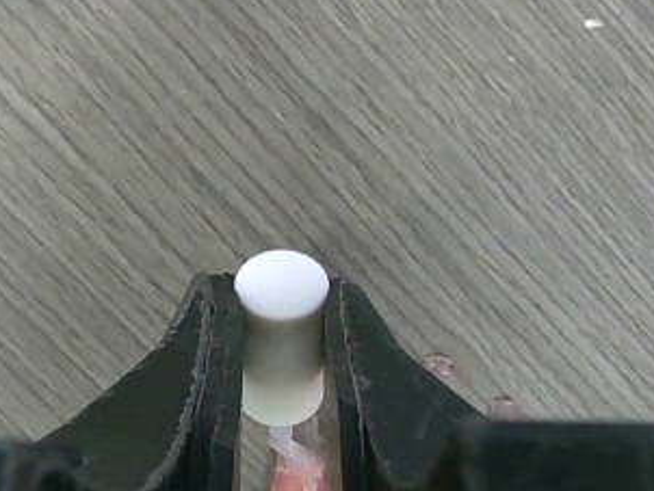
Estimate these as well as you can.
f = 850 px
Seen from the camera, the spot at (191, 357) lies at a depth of 10.5 centimetres.
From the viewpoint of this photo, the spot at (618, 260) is 18.4 centimetres away.
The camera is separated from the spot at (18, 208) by 17.1 centimetres.
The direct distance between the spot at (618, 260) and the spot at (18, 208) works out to 12.6 centimetres.
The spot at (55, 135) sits 17.0 centimetres from the camera.
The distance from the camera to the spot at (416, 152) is 17.7 centimetres.
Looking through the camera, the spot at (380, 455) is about 7.5 centimetres away.
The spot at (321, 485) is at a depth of 17.5 centimetres.
